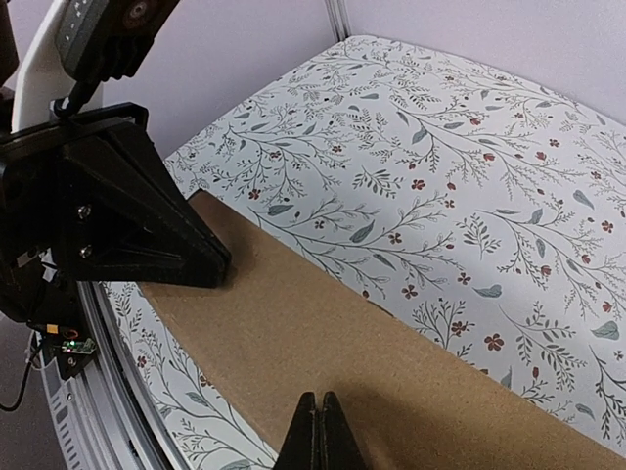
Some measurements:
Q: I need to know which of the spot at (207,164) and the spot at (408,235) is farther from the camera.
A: spot at (207,164)
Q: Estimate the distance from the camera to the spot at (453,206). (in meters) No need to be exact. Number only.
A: 0.34
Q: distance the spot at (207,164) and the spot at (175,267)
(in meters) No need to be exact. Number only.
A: 0.41
